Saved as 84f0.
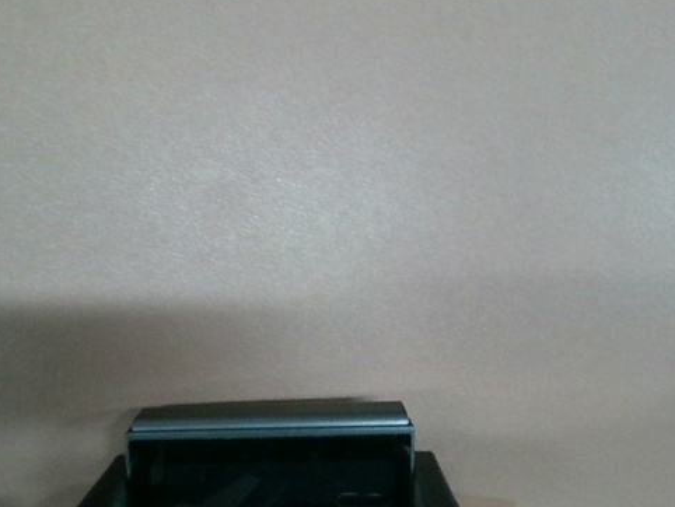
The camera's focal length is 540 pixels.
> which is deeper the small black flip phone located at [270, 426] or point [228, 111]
point [228, 111]
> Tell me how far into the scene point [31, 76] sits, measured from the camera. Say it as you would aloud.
fourteen centimetres
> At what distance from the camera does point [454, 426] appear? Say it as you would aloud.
eighteen centimetres
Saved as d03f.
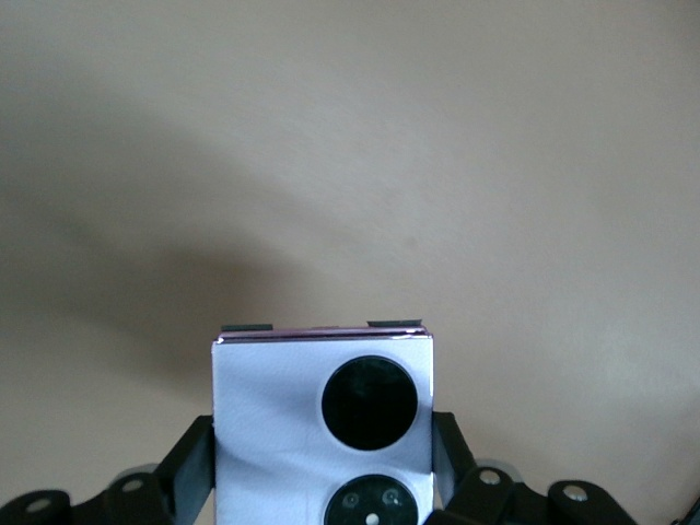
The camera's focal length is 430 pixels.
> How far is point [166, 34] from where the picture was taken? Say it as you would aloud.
twenty-two centimetres
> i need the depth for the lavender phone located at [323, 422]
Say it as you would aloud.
fourteen centimetres
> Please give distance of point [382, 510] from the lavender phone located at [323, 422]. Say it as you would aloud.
three centimetres
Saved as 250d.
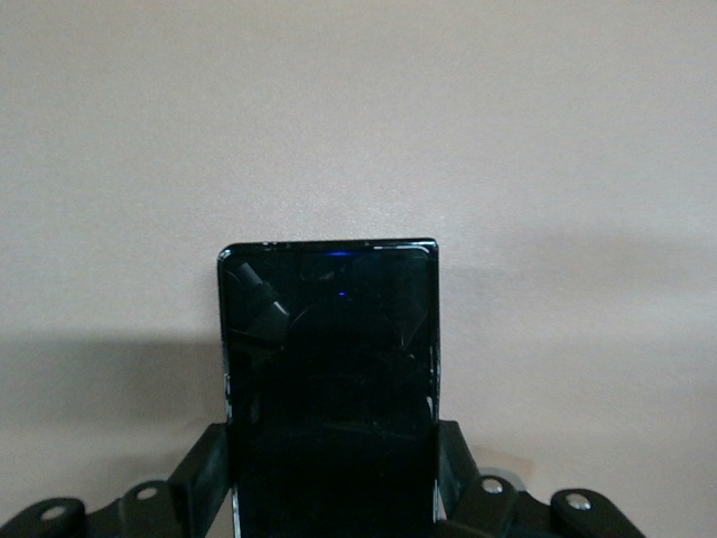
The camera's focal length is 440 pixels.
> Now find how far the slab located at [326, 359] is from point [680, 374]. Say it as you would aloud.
seventeen centimetres
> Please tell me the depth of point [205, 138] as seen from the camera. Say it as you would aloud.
seventeen centimetres
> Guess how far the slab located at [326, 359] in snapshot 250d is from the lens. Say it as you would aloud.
fourteen centimetres
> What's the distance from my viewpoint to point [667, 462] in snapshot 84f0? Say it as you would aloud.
twenty centimetres
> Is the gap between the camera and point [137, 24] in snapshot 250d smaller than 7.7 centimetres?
no
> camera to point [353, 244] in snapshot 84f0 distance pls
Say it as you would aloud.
seventeen centimetres
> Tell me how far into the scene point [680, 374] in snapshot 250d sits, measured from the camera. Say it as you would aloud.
twenty centimetres
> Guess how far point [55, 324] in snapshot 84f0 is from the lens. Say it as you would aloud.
fourteen centimetres
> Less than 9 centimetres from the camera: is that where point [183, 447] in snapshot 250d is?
no
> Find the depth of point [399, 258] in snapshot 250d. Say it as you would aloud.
fourteen centimetres
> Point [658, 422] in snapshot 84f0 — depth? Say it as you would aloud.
twenty centimetres
